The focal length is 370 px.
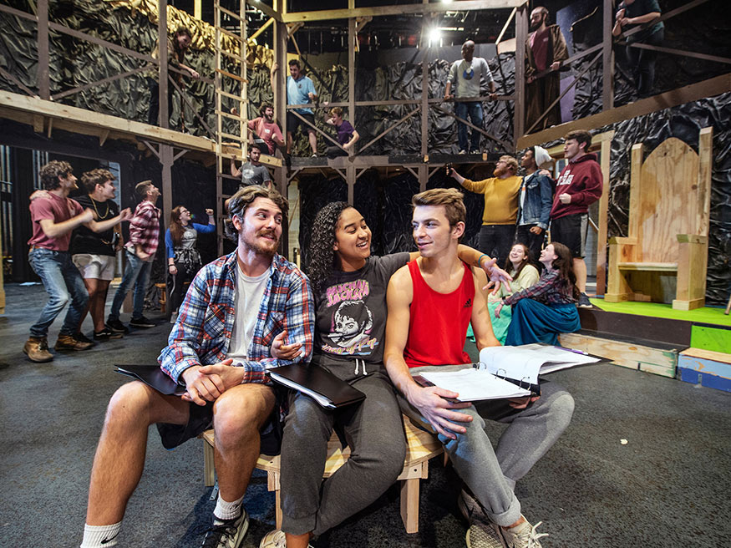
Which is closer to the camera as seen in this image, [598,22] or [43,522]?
[43,522]

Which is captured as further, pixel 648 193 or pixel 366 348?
pixel 648 193

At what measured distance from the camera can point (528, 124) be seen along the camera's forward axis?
699 centimetres

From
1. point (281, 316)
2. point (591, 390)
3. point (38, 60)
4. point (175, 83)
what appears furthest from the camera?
point (175, 83)

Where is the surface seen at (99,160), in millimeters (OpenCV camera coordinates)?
(-4097, -1746, 5668)

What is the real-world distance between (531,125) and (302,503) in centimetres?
755

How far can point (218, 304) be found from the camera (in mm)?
1701

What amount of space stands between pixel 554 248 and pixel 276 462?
3.69 m

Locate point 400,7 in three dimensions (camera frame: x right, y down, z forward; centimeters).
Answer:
(67, -509, 703)

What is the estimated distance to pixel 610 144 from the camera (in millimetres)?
5273

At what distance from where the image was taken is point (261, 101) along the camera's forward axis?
8836 mm

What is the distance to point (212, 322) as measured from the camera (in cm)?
170

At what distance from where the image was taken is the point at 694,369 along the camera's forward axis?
3406mm

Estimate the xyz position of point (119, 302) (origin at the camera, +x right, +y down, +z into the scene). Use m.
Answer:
(-3.61, 0.42, 5.38)

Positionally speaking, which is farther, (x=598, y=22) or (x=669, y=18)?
(x=598, y=22)

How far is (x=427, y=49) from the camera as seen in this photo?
23.6 feet

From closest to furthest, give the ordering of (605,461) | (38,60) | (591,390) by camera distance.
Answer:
(605,461)
(591,390)
(38,60)

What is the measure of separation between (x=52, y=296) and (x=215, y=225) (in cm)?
322

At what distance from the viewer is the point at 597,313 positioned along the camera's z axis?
440cm

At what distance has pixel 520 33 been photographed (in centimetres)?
682

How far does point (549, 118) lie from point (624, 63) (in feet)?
4.75

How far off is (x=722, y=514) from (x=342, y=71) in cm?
1004

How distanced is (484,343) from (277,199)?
4.20 ft
